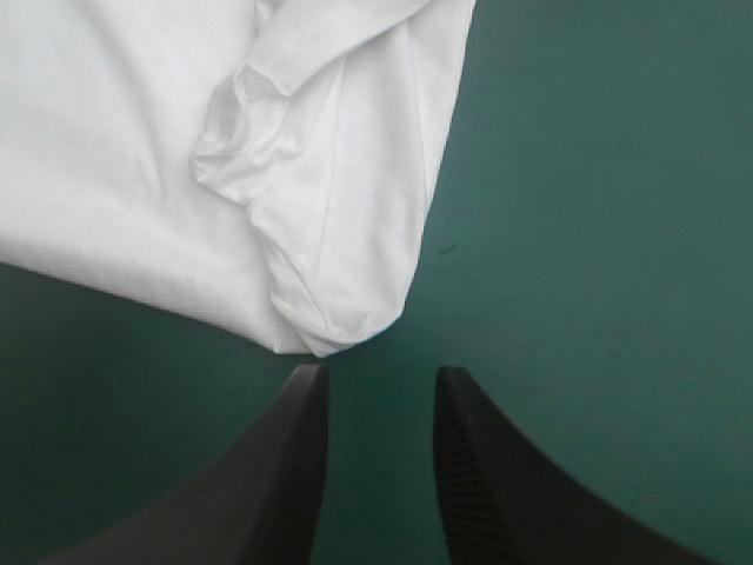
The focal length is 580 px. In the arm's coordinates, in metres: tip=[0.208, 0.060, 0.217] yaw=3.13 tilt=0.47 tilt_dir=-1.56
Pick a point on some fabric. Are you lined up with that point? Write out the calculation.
Fabric: pixel (273, 228)
Where the gripper would land: (380, 360)
Gap right in the picture ≈ -0.048 m
Gap up in the picture ≈ 0.055 m
Picture right, in the arm's axes = (cos(yaw), sin(yaw)) = (cos(3.13), sin(3.13)) = (-1.000, 0.012)
Picture up, in the arm's axes = (-sin(yaw), cos(yaw)) = (-0.012, -1.000)
Move = gap right × picture right + gap up × picture up = -0.048 × (-1.000, 0.012) + 0.055 × (-0.012, -1.000) = (0.047, -0.056) m
New position = tip + move = (0.208, 0.060) + (0.047, -0.056) = (0.255, 0.004) m
Distance to move = √(0.047² + (-0.056)²) = 0.073 m
Lined up (within 0.02 m)? 0.073 ≥ 0.02, so no
